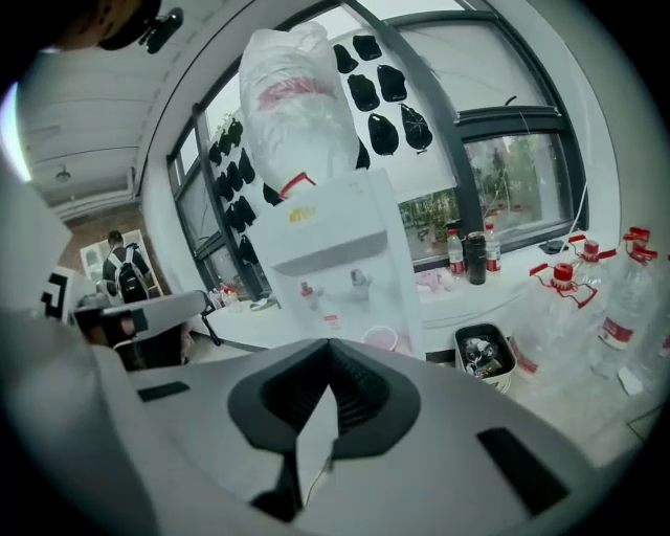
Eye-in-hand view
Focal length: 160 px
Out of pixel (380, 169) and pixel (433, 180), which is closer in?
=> That would be pixel (380, 169).
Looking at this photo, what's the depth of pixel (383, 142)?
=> Around 673mm.
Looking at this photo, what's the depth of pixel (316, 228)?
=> Close to 262mm.
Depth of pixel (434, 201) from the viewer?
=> Pixel (434, 201) sits about 729mm away.
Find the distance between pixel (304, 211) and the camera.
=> Around 259mm.
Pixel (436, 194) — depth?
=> Roughly 707mm.
